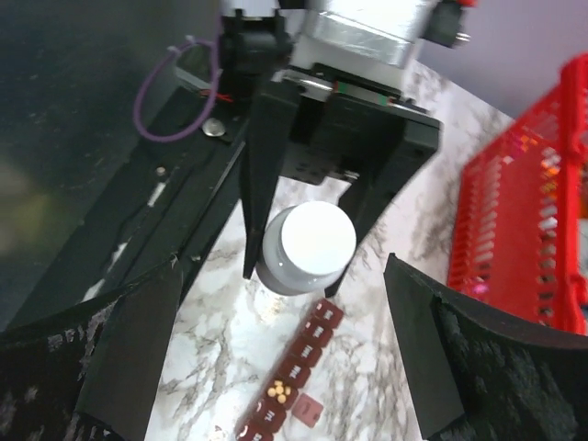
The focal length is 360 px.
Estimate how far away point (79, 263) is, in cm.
43.7
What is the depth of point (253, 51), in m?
0.436
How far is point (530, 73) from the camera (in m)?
0.633
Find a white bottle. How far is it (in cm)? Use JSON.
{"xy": [309, 241], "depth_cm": 17.9}
